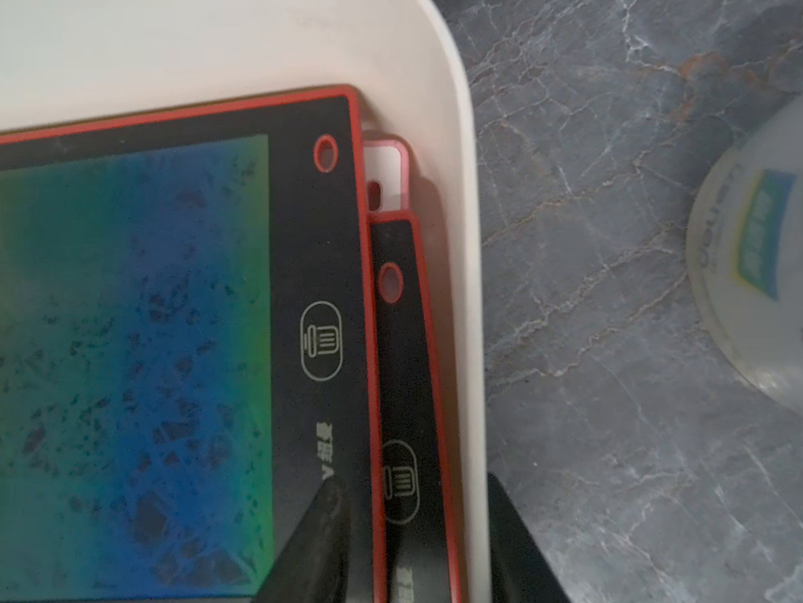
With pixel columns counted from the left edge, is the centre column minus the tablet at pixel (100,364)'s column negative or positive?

Positive.

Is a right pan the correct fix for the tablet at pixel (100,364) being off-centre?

No.

